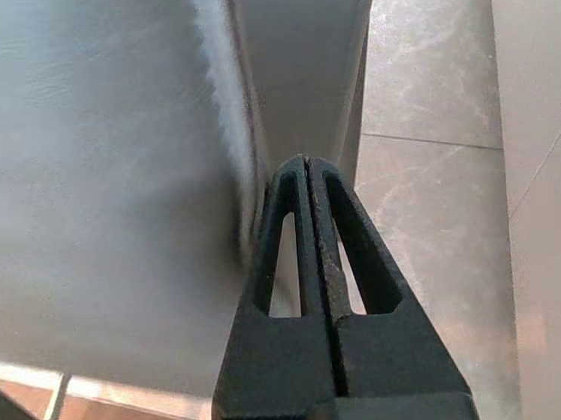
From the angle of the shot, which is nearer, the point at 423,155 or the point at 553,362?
the point at 553,362

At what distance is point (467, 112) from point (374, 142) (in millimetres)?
222

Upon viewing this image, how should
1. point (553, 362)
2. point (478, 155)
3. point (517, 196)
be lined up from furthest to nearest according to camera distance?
point (478, 155) > point (517, 196) > point (553, 362)

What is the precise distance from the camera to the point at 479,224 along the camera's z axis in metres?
0.894

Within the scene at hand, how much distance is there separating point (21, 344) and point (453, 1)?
53.80 inches

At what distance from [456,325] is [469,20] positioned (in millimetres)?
823

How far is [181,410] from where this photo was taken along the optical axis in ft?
2.396

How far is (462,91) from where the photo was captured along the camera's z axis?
108.7 centimetres

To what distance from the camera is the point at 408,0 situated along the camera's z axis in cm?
128.7

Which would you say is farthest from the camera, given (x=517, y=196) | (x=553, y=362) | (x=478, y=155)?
(x=478, y=155)

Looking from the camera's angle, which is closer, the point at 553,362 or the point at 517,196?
the point at 553,362

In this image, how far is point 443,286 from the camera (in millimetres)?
833

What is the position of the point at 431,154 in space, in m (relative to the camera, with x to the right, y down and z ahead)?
(0.308, -0.113, 0.992)

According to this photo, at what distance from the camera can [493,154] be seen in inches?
38.50

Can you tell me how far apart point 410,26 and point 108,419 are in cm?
110.1

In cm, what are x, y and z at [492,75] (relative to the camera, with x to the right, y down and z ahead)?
(48.6, -31.0, 110.7)

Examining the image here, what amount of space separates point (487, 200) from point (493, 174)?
67 mm

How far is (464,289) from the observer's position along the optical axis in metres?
0.828

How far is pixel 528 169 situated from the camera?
27.97 inches

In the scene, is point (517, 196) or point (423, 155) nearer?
point (517, 196)

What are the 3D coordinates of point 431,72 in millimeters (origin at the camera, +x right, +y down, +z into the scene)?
(354, -324, 1128)

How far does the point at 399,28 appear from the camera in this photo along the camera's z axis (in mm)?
1225

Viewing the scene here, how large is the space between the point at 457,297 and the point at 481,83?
0.538m
